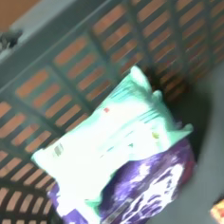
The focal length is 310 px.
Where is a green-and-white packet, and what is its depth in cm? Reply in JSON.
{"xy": [109, 138], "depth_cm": 24.2}
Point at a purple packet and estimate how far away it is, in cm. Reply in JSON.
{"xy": [147, 187], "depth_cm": 27.2}
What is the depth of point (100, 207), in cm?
25.4
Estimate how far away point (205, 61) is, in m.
0.349
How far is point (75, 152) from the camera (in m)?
0.253
